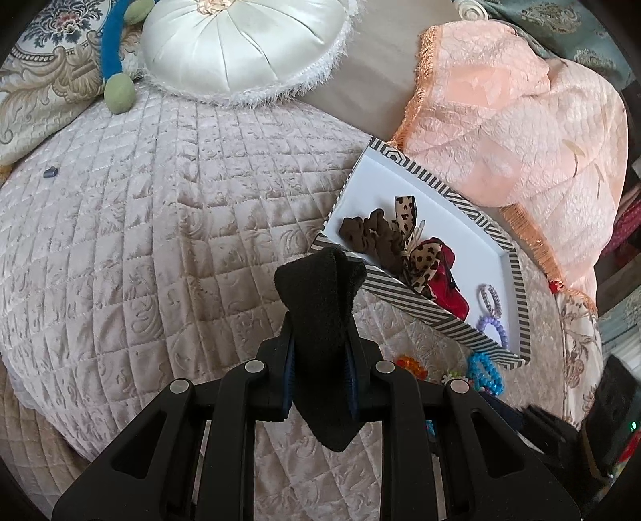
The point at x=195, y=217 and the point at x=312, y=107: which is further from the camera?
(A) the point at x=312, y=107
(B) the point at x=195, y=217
(A) the point at x=312, y=107

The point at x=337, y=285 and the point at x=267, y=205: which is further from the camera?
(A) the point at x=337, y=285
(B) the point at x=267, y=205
(B) the point at x=267, y=205

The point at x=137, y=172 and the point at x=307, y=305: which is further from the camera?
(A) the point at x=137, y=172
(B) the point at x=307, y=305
(A) the point at x=137, y=172

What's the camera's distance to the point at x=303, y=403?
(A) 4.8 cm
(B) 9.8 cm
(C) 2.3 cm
(B) 9.8 cm

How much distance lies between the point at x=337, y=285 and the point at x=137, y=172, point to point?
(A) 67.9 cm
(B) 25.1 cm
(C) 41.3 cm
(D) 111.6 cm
(B) 25.1 cm

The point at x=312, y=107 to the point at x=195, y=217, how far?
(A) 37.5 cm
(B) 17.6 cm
(A) 37.5 cm

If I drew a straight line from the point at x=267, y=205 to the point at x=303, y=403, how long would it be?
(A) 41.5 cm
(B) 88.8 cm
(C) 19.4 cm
(C) 19.4 cm

